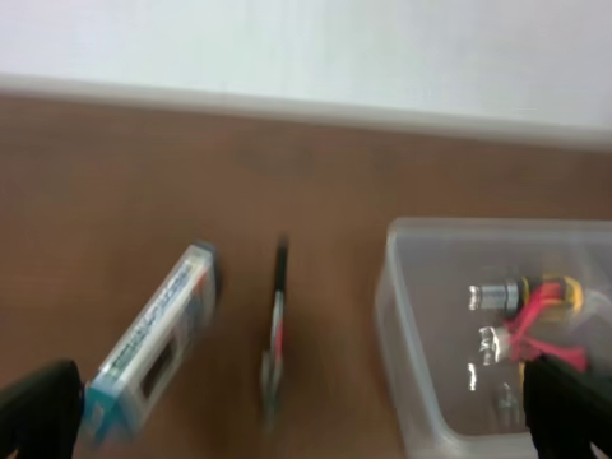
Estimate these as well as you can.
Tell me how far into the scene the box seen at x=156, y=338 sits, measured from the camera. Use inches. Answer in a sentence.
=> It's about 11.6 inches away.
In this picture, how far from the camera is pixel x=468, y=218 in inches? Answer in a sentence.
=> Pixel x=468, y=218 sits about 20.2 inches away.
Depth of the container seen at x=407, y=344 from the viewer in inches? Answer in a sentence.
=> The camera is 11.5 inches from the container seen at x=407, y=344.
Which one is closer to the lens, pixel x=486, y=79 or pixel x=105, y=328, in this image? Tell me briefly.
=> Pixel x=105, y=328, I think.
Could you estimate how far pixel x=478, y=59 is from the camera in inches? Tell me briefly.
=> Roughly 22.5 inches from the viewpoint.
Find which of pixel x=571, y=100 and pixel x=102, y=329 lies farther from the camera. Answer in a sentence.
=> Pixel x=571, y=100 is more distant.
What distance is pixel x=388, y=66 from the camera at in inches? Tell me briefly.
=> 22.9 inches from the camera.
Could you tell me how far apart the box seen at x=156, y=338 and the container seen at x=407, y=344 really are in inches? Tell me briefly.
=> Best guess: 7.0 inches.
